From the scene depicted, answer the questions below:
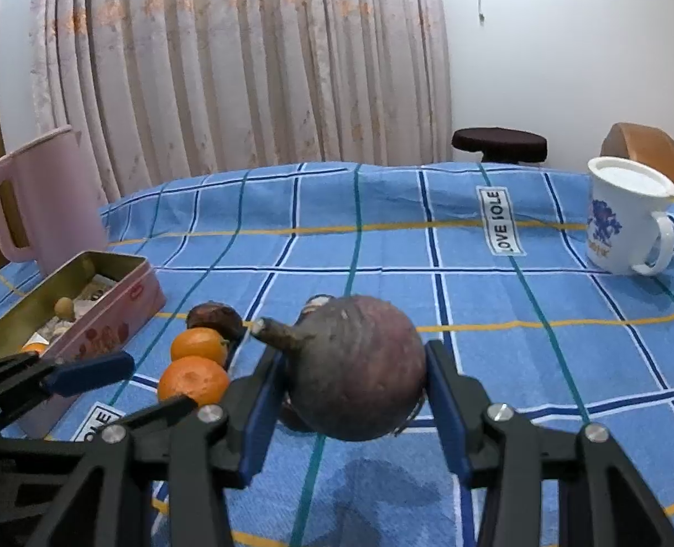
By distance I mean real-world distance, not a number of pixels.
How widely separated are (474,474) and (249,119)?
4.553ft

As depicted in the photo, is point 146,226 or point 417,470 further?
point 146,226

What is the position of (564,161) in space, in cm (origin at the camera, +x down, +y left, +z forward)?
(-81.1, -165.4, 196.2)

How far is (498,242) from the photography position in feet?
1.08

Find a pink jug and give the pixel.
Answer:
(45, 195)

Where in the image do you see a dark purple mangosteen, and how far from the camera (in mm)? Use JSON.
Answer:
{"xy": [217, 319], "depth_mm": 231}

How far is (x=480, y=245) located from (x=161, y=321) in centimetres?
32.2

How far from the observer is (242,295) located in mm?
300

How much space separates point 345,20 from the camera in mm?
1376

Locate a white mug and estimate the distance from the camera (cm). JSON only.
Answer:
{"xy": [626, 223], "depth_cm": 22.0}

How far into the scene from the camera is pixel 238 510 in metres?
0.13

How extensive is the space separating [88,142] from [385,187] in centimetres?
96.7

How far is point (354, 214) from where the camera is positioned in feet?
1.26

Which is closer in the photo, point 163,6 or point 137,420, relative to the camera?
point 137,420

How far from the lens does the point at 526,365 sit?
0.18m

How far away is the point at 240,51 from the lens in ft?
3.52

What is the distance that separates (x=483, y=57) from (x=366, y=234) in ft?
7.85

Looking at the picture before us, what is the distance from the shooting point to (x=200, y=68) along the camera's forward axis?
1041 millimetres

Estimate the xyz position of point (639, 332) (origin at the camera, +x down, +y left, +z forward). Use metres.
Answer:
(0.049, -0.233, 0.181)

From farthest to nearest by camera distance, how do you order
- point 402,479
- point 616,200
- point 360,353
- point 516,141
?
point 516,141 → point 616,200 → point 402,479 → point 360,353
